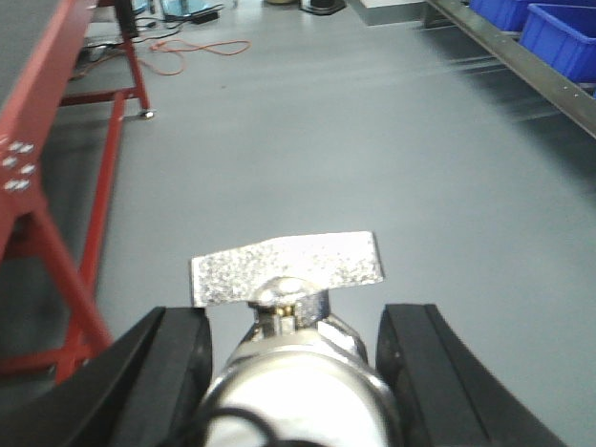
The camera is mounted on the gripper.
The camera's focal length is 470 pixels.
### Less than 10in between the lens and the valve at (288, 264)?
yes

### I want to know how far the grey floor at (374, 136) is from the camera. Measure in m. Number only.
2.079

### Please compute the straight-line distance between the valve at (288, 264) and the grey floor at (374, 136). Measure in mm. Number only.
1983

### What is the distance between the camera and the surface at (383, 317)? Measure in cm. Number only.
13.7

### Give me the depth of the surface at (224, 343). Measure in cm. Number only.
132.6

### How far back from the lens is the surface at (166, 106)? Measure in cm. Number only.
225.9

